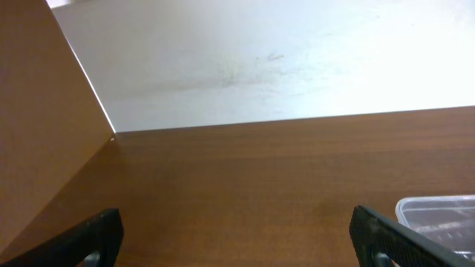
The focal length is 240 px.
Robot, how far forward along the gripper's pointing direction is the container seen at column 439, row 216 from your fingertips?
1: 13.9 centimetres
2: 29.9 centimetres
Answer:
1
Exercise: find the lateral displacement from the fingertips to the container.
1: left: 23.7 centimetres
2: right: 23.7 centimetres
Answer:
2
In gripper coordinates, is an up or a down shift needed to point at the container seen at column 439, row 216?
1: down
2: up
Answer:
1
